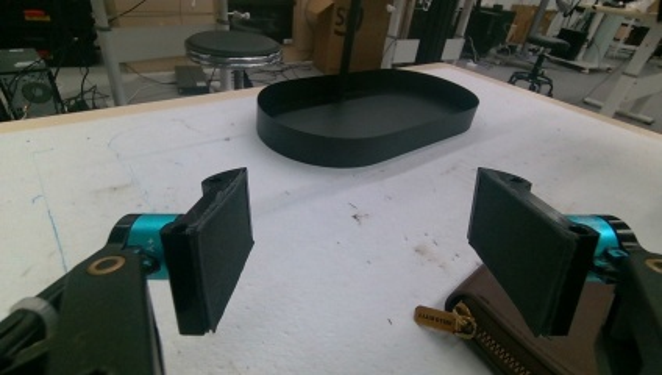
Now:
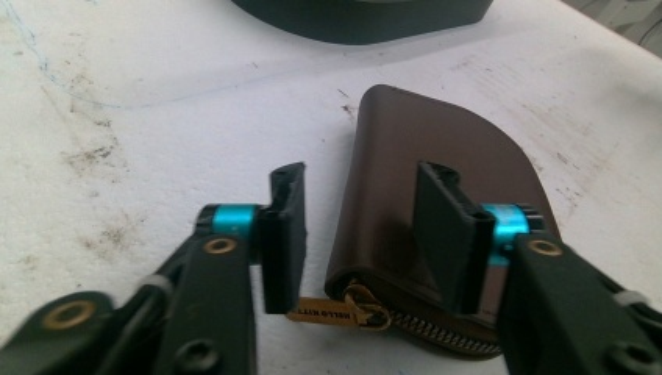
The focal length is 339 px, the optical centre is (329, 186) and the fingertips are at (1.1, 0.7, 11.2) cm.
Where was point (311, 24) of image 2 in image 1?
[326, 157]
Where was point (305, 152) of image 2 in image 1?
[325, 253]
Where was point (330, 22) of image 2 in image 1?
[340, 154]
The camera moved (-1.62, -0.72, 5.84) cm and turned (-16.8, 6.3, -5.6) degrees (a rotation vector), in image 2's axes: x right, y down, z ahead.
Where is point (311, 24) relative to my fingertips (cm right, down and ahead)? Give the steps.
Same point in image 1: (326, 157)
Lens distortion: small
With the camera's turn undone = (326, 157) rotated by (16.8, -6.3, 5.6) degrees = (295, 49)
Parallax in y = 49 - 24 = 25 px
Pixels from centre = 49 - 186 = -137 px
Depth = (focal length * move down - pixels from centre * move ahead) / parallax = (339 * (-0.72) - (-137) * 5.84) / 25 = (-244.08 - (-800.08)) / 25 = 556 / 25 = 22.2 cm
Right of the camera = (x - centre x) * depth / focal length = (311 - 329) * 22.2 / 339 = -1.2 cm
Down from the camera = (y - centre y) * depth / focal length = (24 - 186) * 22.2 / 339 = -10.6 cm
Offset = (right, down, depth) - fingertips = (-1.2, -10.6, 22.2) - (1.1, 0.7, 11.2) = (-2.3, -11.3, 11.0) cm
Would closing now pinch that exact spot? no
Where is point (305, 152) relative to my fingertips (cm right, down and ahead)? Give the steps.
Same point in image 1: (325, 253)
Lens distortion: small
With the camera's turn undone = (325, 253) rotated by (16.8, -6.3, 5.6) degrees = (286, 150)
Parallax in x = 286 - 305 = -19 px
Pixels from centre = 286 - 329 = -43 px
Depth = (focal length * move right - pixels from centre * move ahead) / parallax = (339 * (-1.62) - (-43) * 5.84) / (-19) = (-549.18 - (-251.12)) / (-19) = -298.06 / (-19) = 15.7 cm
Right of the camera = (x - centre x) * depth / focal length = (305 - 329) * 15.7 / 339 = -1.1 cm
Down from the camera = (y - centre y) * depth / focal length = (152 - 186) * 15.7 / 339 = -1.6 cm
Offset = (right, down, depth) - fingertips = (-1.1, -1.6, 15.7) - (1.1, 0.7, 11.2) = (-2.2, -2.3, 4.5) cm
Would closing now pinch that exact spot? no
